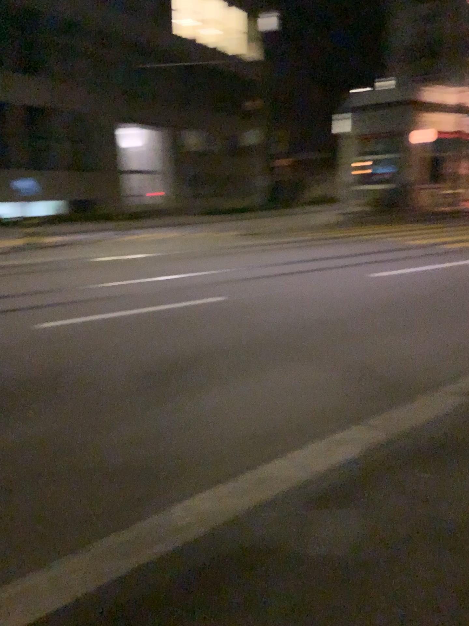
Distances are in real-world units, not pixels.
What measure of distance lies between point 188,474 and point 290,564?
107 cm

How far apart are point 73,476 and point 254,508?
1178mm

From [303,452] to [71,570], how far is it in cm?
151

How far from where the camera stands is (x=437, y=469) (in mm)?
2922

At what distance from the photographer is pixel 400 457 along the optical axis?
10.1 feet

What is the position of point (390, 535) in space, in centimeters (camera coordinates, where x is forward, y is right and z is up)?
(240, 72, -105)

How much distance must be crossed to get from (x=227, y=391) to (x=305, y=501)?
184 centimetres

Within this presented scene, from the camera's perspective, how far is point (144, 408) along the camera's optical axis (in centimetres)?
416

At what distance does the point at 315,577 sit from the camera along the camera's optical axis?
218 centimetres

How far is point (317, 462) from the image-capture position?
122 inches

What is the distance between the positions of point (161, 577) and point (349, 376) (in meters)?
2.80

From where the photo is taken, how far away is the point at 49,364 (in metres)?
4.94

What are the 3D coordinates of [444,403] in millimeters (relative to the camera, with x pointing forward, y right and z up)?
(3750, 1507, -695)

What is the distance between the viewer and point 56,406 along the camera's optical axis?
417cm

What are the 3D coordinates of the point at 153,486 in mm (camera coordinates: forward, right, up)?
(3049, -462, -1047)

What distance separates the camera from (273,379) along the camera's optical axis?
4.66m

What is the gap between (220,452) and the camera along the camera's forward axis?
3.45m
